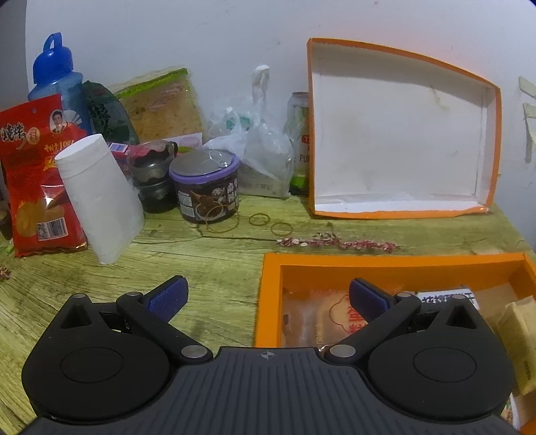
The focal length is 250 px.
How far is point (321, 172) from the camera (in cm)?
38.6
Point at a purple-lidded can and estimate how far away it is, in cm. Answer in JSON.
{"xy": [208, 187], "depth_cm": 33.4}
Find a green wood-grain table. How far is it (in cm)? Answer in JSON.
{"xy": [208, 261], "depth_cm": 30.9}
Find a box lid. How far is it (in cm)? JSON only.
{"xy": [402, 134], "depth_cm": 36.2}
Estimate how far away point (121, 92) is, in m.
0.393
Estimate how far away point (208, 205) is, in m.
0.350
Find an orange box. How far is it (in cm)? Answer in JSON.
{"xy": [268, 268], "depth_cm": 23.0}
